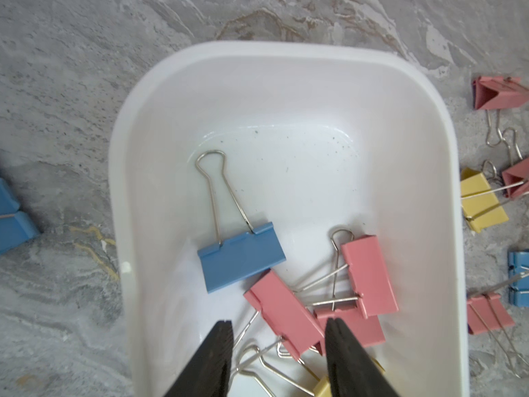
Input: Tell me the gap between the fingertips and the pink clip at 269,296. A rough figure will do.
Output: 0.05 m.
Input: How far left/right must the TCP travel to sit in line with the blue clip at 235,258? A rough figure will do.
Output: Left by 0.03 m.
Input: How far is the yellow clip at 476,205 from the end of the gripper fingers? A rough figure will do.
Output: 0.20 m.
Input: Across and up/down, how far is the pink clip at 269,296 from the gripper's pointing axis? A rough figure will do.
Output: Left by 0.01 m, then down by 0.03 m.
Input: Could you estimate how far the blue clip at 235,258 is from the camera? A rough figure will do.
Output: 0.14 m.
